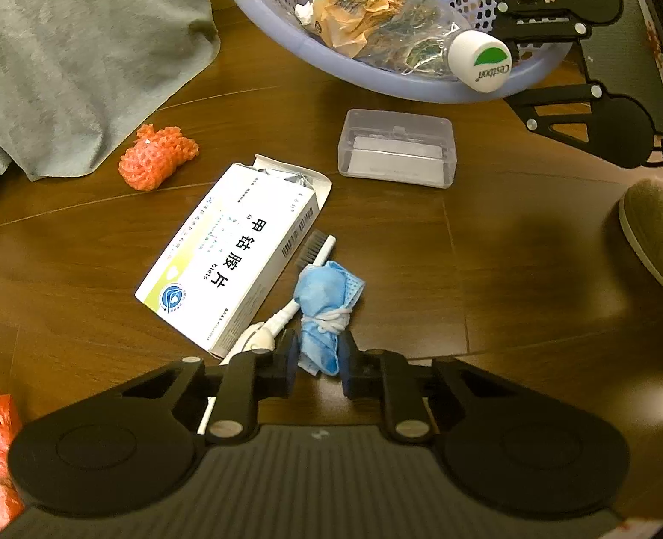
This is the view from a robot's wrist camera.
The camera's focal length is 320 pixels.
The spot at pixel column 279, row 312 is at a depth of 17.5 cm.
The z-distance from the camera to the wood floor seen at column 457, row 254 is 19.2 cm.
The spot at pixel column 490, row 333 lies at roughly 16.8 cm from the camera.
